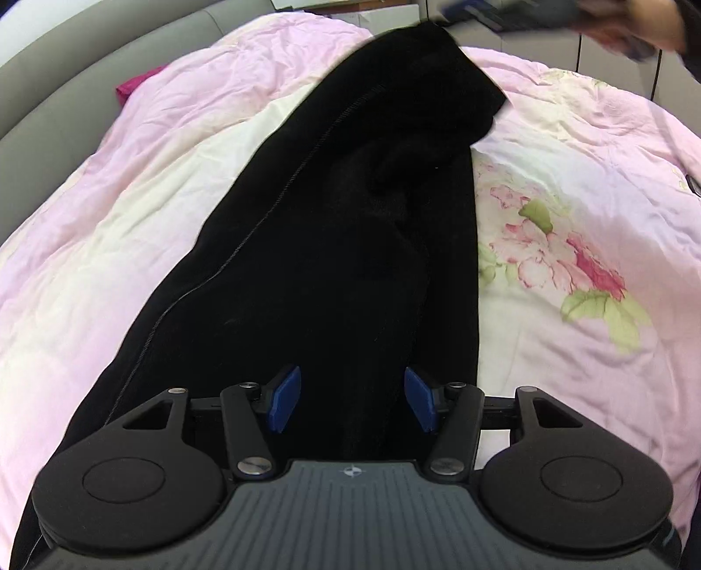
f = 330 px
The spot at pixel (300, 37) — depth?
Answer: I'd estimate 28 in.
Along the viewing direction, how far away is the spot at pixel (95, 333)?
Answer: It's 11 in away.
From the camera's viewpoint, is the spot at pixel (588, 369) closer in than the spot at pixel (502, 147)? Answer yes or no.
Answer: Yes.
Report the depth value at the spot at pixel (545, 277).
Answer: I'd estimate 10 in.
